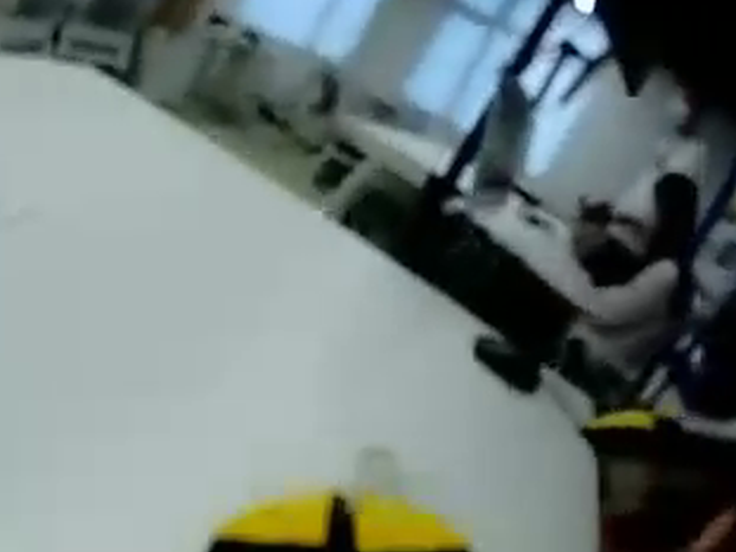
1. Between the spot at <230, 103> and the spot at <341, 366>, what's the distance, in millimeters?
~4125 mm
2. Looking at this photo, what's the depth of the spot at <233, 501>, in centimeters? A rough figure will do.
~26 cm
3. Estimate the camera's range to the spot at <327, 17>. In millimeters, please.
~4152 mm
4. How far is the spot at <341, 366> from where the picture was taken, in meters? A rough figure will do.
~0.44 m
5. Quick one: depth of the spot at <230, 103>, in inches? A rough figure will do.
~160 in
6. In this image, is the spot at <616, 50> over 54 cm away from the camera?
Yes
